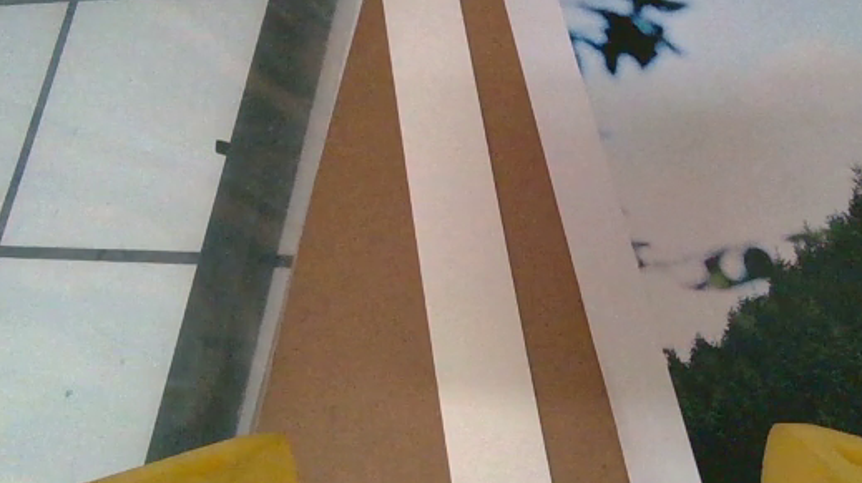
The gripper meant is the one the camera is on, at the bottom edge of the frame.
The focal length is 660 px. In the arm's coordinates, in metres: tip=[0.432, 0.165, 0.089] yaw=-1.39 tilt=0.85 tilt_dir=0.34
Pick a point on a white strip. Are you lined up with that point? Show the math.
White strip: at (665, 477)
Going straight down, the gripper lands at: (578, 470)
Gap right in the image ≈ 0.021 m
Gap up in the image ≈ -0.002 m
Image right, in the arm's axes = (cos(yaw), sin(yaw)) = (cos(-1.39), sin(-1.39)) = (0.180, -0.984)
Image up, in the arm's axes = (-sin(yaw), cos(yaw)) = (0.984, 0.180)
Move = gap right × image right + gap up × image up = 0.021 × (0.180, -0.984) + (-0.002) × (0.984, 0.180) = (0.002, -0.021) m
Goal = tip + move = (0.432, 0.165) + (0.002, -0.021) = (0.434, 0.144) m
Length of the move = √(0.002² + (-0.021)²) = 0.021 m
Lined up (within 0.02 m)? 0.021 ≥ 0.02, so no
